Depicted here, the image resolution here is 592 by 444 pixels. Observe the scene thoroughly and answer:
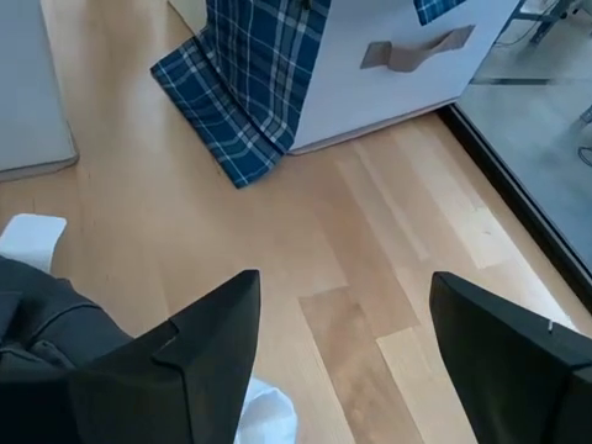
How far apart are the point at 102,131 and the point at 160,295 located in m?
0.17

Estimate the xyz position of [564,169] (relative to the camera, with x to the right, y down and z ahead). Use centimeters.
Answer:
(163.6, -32.0, 234.3)

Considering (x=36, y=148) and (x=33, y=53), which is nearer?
(x=33, y=53)

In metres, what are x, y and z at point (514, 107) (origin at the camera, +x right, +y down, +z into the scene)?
(1.501, -0.782, 2.649)

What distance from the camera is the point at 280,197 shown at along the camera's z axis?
38.0cm

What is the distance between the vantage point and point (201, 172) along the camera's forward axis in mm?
373

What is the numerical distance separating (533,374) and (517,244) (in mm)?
416

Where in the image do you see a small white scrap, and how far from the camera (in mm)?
[30, 234], 277 mm

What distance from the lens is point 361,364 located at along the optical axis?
0.30 meters

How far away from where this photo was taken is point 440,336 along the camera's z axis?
97 mm

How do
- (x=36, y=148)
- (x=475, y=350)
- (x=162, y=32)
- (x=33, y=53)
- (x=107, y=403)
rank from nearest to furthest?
(x=107, y=403), (x=475, y=350), (x=33, y=53), (x=36, y=148), (x=162, y=32)

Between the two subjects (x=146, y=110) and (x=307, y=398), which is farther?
(x=146, y=110)

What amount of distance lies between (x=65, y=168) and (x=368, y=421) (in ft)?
1.02

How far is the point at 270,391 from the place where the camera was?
25.9 cm

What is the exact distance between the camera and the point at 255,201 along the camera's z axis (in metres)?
0.37

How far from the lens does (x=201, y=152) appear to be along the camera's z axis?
0.39 metres

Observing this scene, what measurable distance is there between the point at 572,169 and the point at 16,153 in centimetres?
283.3

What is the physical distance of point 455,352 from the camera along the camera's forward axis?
90mm
